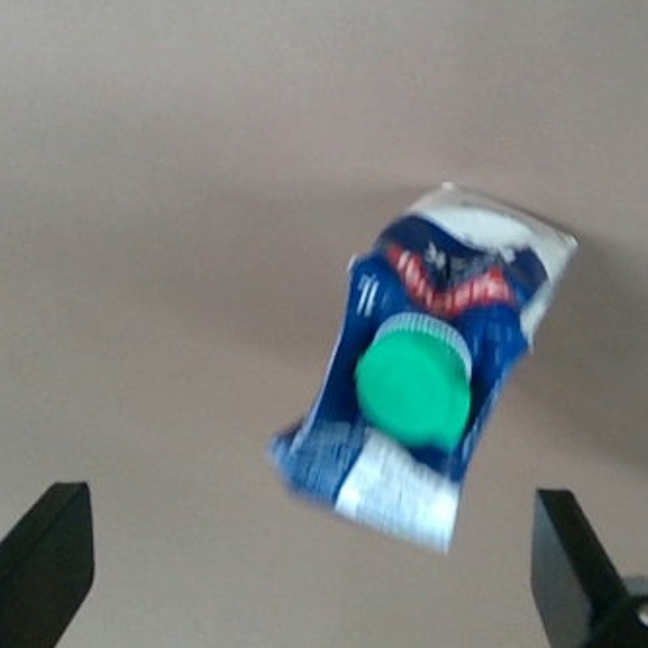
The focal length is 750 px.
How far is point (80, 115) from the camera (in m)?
0.47
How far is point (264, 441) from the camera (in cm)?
46.5
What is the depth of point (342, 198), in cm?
42.1
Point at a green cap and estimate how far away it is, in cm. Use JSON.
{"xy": [414, 394], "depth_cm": 22.2}
